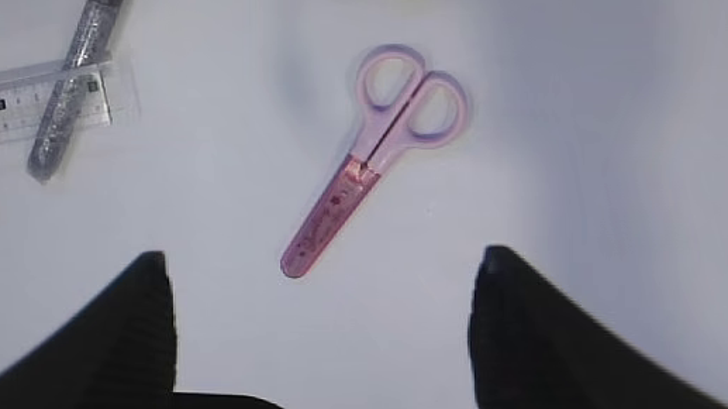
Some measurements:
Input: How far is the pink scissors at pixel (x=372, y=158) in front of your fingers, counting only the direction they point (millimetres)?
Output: 185 millimetres.
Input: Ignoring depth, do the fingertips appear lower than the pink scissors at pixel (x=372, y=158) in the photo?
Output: Yes.
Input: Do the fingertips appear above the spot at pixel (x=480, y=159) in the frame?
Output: No.
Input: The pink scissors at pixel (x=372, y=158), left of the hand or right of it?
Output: Right.
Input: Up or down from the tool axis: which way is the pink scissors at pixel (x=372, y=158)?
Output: Down.
